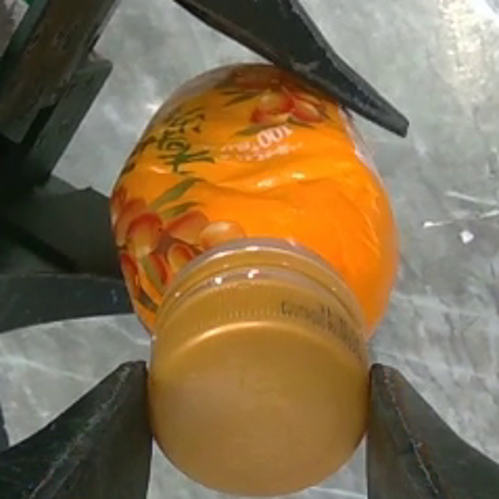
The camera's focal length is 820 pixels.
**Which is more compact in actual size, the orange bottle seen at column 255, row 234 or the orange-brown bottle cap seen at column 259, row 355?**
orange-brown bottle cap

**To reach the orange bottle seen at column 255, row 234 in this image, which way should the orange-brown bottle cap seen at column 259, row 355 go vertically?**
up

